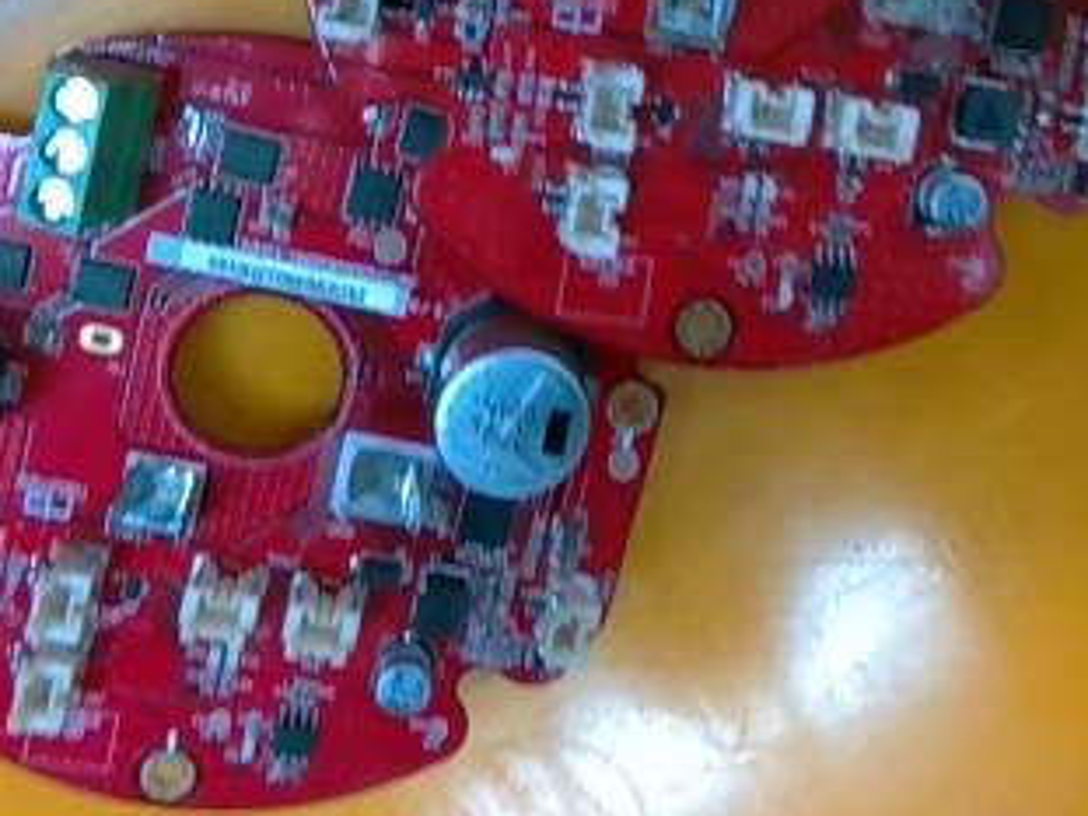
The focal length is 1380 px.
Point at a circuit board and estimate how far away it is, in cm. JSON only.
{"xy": [75, 576], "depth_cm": 15.2}
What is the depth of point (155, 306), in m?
0.15
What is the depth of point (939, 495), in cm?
18.1
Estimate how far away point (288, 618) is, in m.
0.15
